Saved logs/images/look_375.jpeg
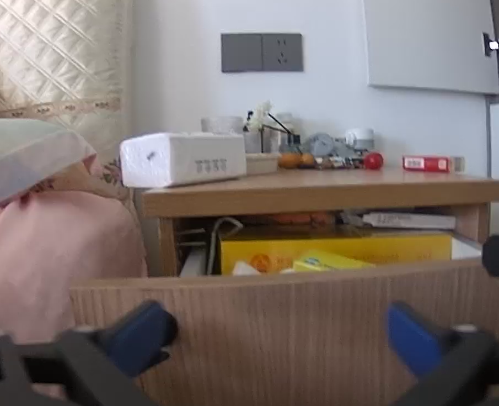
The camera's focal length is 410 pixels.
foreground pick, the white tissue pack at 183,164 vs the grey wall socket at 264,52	the white tissue pack
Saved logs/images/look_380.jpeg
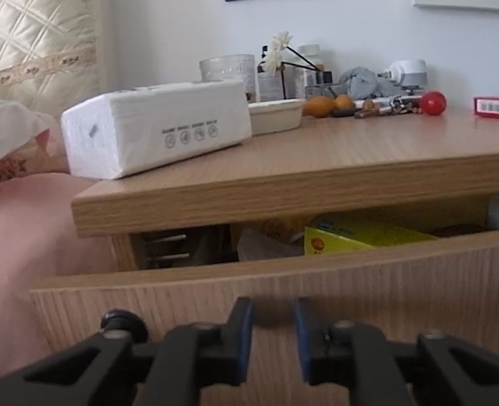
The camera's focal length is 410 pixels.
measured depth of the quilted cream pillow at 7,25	48.5 centimetres
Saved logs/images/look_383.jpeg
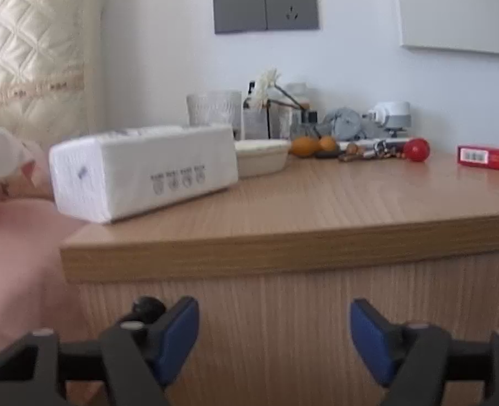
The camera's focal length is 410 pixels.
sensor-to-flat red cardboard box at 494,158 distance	37.2 centimetres
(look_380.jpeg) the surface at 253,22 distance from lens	61.8 centimetres
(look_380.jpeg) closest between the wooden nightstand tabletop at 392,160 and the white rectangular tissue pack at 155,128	the wooden nightstand tabletop
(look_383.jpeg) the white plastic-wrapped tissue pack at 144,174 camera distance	28.0 centimetres
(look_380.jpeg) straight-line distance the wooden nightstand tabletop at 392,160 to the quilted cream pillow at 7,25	56.8 centimetres
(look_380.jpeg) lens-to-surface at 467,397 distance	6.1 centimetres
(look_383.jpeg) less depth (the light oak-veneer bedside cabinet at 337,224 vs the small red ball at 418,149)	the light oak-veneer bedside cabinet
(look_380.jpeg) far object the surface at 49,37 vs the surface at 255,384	the surface at 49,37
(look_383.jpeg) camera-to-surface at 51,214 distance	44.3 centimetres
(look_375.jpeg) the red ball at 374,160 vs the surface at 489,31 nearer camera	the red ball at 374,160
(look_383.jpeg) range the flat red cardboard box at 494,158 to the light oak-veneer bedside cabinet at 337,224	25.6 centimetres
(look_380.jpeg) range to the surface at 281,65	57.9 centimetres
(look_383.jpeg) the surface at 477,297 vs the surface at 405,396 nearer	the surface at 405,396
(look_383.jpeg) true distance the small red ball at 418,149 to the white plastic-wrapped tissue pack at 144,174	31.8 centimetres
